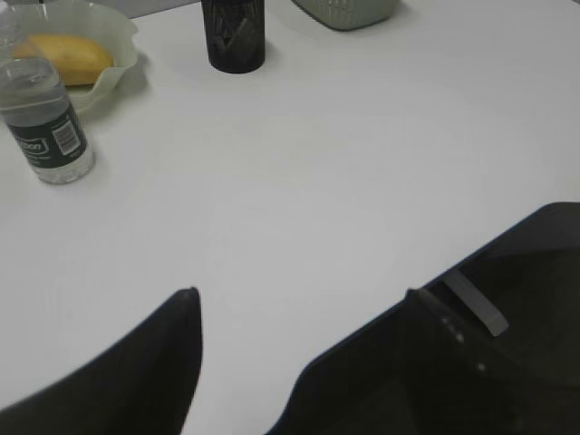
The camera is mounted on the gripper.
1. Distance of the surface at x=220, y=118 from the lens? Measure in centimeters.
53.4
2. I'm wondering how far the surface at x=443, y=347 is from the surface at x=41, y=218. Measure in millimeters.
432
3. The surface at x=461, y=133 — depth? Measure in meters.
0.530
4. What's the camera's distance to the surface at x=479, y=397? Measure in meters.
0.073
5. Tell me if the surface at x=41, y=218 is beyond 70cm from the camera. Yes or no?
no
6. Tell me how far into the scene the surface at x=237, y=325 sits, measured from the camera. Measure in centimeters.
36.5
